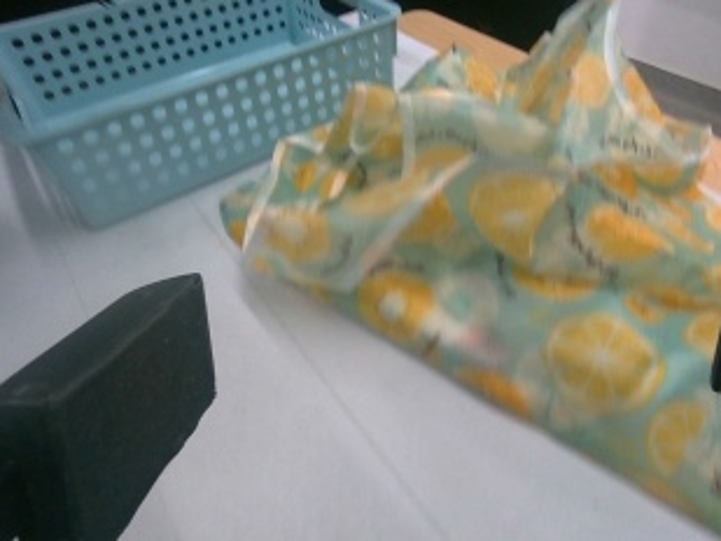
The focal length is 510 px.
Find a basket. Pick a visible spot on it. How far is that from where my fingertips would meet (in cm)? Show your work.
Where the fingertips would meet: at (454, 299), depth ≈ 11.2 cm
Basket: at (152, 61), depth ≈ 49.2 cm
Forward = object depth - fingertip depth = 49.2 - 11.2 = 38.0 cm
Right of the fingertips ≈ -26.4 cm
Down from the fingertips ≈ -20.4 cm
Total distance = sqrt(forward^2 + right^2 + down^2) = sqrt(38.0^2 + (-26.4)^2 + (-20.4)^2) = 50.6 cm
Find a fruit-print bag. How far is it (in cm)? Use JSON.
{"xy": [488, 213], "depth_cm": 26.6}
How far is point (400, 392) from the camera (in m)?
0.264
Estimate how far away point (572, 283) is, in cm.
26.6
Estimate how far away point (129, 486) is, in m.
0.066
